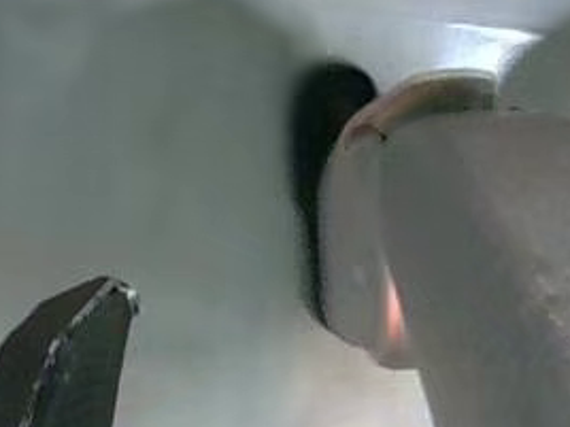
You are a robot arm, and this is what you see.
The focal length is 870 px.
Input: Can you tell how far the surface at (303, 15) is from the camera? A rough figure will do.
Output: Approximately 23 in.
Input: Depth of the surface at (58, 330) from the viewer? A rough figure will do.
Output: Approximately 4 in.
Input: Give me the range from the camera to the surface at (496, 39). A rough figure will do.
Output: Approximately 23 in.
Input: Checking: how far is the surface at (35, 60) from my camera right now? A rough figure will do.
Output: Approximately 23 in.
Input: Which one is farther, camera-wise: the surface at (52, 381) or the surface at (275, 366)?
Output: The surface at (275, 366).
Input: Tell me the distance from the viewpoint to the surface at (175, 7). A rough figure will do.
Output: Approximately 23 in.
